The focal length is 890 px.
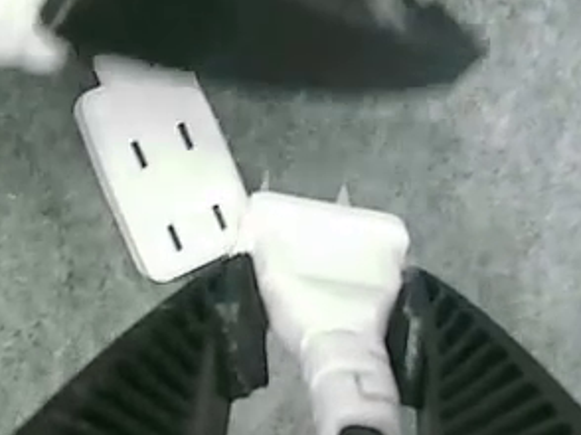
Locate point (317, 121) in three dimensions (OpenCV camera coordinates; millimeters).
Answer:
(7, -27, 250)

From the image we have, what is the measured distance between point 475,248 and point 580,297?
4.1cm

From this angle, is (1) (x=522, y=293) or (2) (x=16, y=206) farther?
(1) (x=522, y=293)

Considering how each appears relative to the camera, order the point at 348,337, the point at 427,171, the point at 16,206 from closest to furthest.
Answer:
the point at 348,337, the point at 16,206, the point at 427,171

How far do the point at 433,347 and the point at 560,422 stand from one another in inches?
0.80

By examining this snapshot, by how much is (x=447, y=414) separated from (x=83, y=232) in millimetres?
151

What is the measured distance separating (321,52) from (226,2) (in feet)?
0.057

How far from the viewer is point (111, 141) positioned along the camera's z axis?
0.215 metres

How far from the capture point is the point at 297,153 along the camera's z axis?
24.9cm

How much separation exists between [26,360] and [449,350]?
0.147 metres

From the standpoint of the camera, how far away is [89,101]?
0.214 m

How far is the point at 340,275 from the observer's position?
12.4cm

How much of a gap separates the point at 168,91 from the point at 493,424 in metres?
0.143

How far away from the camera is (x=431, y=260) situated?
261mm

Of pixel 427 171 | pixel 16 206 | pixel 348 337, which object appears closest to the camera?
pixel 348 337

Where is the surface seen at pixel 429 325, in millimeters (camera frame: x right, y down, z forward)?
(18, 14, 114)

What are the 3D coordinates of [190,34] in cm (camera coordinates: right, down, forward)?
(-1.3, -2.3, 11.4)

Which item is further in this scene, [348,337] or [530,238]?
[530,238]

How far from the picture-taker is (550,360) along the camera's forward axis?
274mm

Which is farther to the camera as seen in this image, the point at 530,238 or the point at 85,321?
the point at 530,238

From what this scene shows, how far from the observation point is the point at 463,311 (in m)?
0.115

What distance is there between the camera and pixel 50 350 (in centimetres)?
23.1

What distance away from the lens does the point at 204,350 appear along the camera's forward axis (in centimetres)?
11.1
